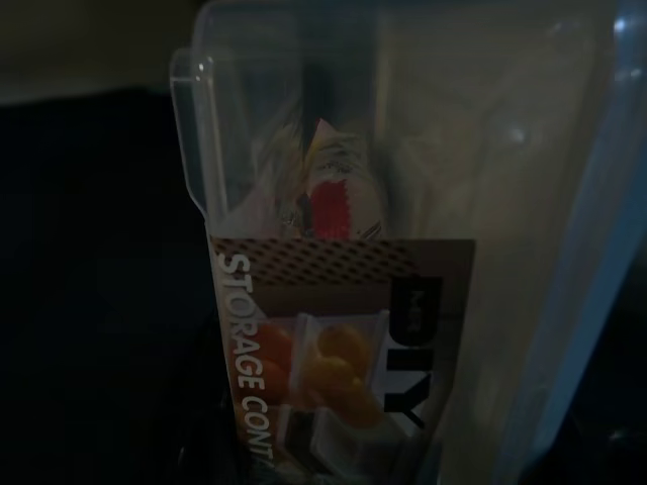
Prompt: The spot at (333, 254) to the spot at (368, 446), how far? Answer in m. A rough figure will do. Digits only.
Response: 0.03

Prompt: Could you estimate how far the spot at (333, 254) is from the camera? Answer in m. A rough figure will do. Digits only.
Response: 0.06

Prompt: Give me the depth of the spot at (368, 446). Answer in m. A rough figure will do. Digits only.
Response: 0.07

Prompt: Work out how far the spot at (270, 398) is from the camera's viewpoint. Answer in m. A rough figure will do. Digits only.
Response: 0.07

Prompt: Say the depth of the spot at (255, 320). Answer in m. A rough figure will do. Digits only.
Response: 0.06

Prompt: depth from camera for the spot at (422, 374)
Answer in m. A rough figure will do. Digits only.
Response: 0.06

